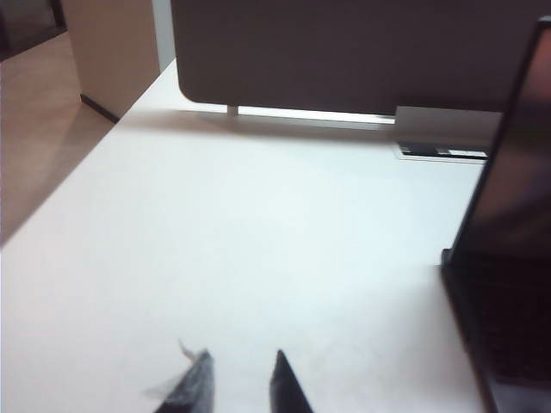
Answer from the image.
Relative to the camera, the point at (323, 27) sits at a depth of 0.66m.
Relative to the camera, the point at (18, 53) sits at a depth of 3.59m.
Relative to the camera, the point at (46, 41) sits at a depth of 3.95m.
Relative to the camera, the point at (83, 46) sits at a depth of 2.29m.
